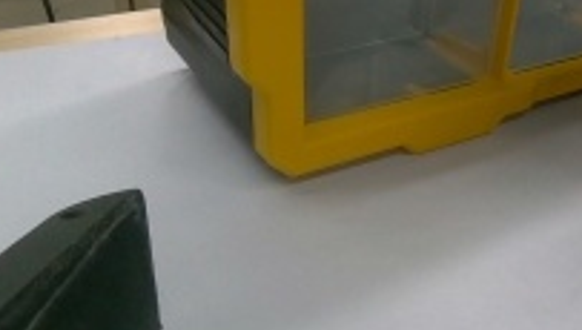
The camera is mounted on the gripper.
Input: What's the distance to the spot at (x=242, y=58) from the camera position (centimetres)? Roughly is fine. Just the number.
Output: 24
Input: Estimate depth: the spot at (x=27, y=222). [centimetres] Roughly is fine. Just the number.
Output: 27
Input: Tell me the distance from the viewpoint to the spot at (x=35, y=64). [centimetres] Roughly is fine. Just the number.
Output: 39
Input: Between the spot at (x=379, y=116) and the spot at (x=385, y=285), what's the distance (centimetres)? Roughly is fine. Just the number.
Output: 9
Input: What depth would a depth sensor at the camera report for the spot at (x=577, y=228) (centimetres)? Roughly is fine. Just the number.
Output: 25
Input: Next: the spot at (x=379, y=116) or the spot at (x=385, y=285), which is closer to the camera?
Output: spot at (x=385, y=285)
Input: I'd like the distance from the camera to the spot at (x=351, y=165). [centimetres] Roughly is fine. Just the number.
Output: 30
